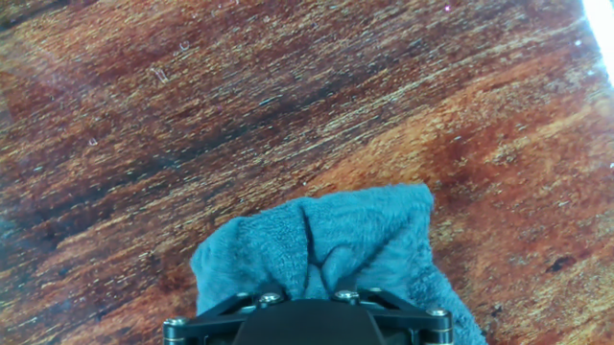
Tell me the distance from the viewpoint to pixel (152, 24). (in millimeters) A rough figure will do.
294

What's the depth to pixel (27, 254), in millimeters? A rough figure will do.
293

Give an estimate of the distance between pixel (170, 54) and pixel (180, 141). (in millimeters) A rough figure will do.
59

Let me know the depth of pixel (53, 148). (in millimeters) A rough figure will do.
292

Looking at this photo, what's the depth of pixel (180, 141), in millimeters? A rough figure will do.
295

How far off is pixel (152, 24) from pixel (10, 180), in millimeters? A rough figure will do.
142

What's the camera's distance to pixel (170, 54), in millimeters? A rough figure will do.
294

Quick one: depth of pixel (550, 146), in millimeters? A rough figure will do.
305

